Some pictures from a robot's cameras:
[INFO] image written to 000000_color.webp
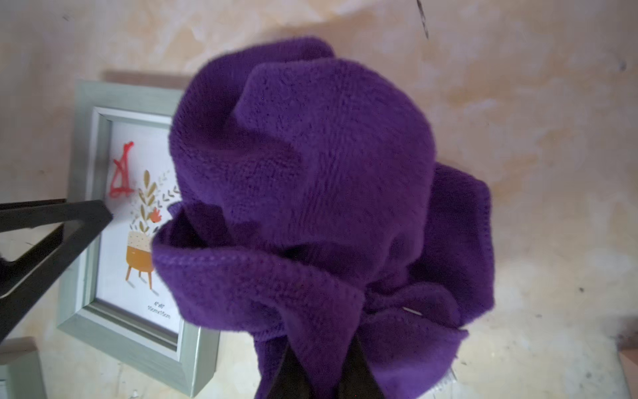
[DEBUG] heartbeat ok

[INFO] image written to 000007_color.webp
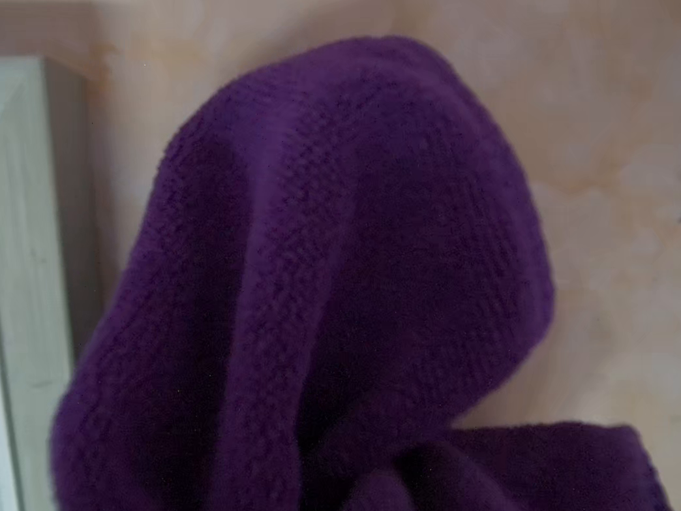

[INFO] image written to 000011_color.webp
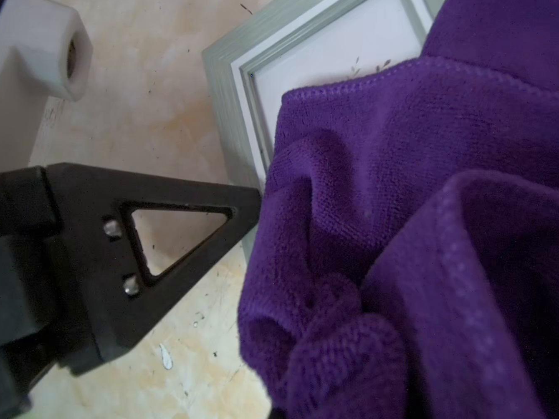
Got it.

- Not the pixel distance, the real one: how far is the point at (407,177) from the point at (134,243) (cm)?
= 11.3
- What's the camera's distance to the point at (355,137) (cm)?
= 11.9
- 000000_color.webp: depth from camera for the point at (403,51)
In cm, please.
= 13.4
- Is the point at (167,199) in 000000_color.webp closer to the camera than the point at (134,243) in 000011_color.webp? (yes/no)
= No.
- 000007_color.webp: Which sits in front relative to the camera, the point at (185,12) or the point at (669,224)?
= point at (185,12)
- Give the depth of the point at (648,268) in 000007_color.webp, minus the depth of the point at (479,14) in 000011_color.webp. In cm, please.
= 3.7
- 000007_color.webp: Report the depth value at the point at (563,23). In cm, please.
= 11.8
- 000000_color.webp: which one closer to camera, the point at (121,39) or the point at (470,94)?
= point at (470,94)
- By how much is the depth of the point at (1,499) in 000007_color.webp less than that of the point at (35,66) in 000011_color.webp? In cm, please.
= 3.2
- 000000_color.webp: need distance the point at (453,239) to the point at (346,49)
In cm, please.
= 12.3
